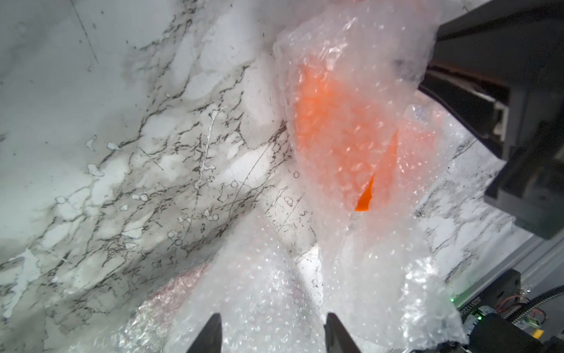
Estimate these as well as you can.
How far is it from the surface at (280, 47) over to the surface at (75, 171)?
15.4 centimetres
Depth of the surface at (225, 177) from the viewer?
17.5 centimetres
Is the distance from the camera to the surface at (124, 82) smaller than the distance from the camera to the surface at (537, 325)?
yes
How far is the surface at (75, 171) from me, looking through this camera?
13.9 centimetres
